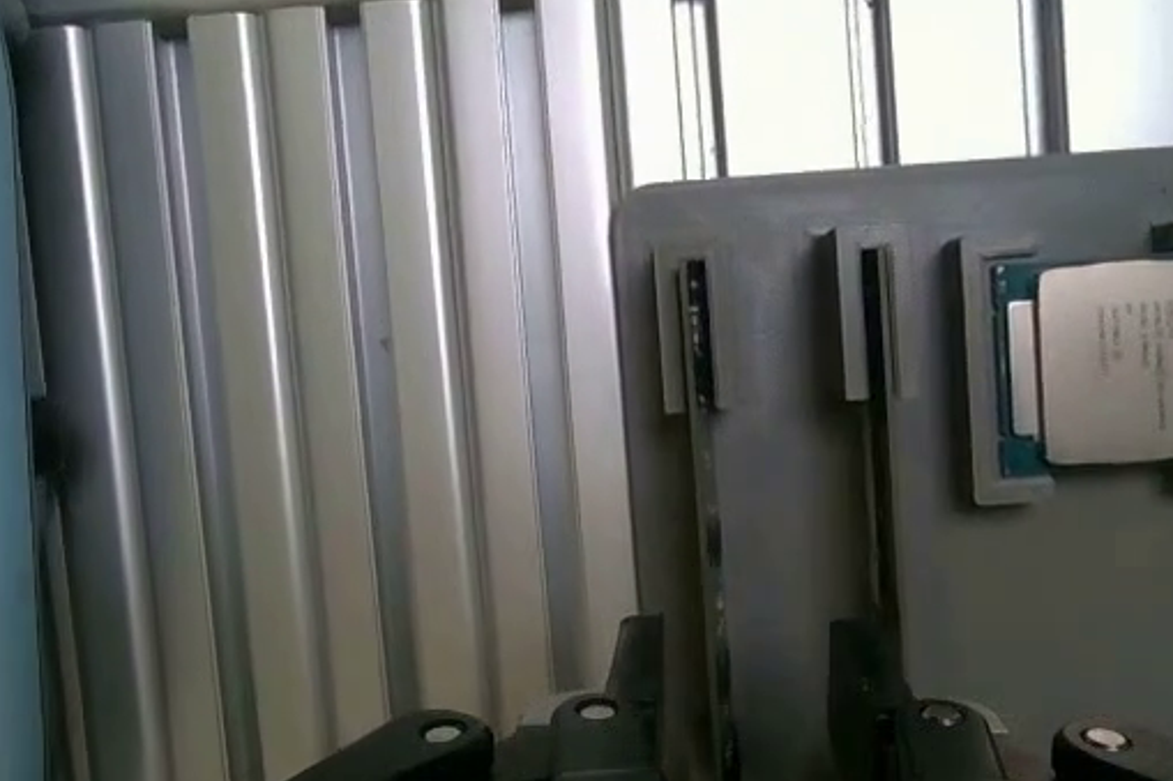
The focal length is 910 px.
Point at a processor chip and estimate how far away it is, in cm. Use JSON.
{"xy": [1123, 362], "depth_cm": 18.8}
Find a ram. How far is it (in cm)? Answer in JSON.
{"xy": [715, 519], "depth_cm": 20.3}
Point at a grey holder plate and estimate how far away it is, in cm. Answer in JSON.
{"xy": [1134, 611], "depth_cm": 20.5}
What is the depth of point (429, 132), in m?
0.21
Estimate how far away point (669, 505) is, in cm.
20.9
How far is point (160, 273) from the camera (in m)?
0.21
